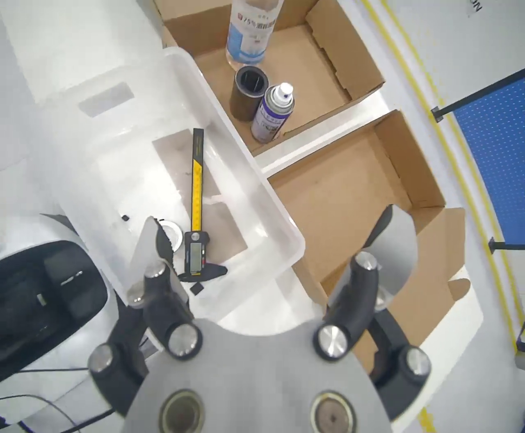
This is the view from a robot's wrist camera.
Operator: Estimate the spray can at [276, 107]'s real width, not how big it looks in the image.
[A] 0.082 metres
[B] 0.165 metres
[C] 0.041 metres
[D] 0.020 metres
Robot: [C]
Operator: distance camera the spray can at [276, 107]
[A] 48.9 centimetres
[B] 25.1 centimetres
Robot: [B]
